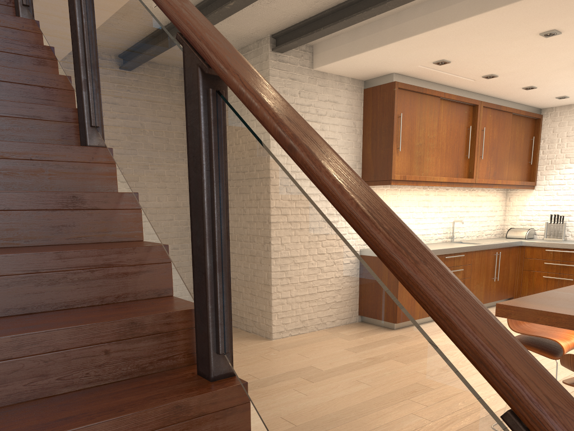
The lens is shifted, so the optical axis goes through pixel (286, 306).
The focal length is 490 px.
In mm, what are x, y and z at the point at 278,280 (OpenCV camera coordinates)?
(-21, -63, 1195)

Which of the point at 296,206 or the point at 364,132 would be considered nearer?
the point at 296,206

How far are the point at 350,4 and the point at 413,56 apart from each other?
998 millimetres

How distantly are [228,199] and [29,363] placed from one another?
69 cm

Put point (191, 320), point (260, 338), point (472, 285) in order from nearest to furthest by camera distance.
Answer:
point (260, 338) → point (191, 320) → point (472, 285)

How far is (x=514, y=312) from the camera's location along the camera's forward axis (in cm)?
254

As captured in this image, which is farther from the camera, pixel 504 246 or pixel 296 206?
pixel 504 246

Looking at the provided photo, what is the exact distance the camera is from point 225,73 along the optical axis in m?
1.18

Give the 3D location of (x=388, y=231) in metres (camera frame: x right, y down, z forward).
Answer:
(0.18, -0.14, 0.88)

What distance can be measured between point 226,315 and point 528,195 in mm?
7447

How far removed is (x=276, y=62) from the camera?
4.78m

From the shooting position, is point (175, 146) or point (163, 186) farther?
point (163, 186)

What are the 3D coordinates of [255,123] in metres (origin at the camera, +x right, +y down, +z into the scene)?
(-0.32, -1.88, 5.02)

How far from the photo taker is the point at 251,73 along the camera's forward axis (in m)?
1.20

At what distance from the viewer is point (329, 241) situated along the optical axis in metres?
1.04

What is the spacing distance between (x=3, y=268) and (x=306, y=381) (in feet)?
3.23

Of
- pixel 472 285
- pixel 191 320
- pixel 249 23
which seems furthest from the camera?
pixel 472 285

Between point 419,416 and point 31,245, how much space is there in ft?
4.81

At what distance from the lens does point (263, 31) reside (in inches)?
181

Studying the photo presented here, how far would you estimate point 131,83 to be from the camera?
1.73 metres

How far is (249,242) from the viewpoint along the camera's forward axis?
1272 mm

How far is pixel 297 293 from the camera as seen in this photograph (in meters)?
1.14

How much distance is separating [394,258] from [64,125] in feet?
6.29
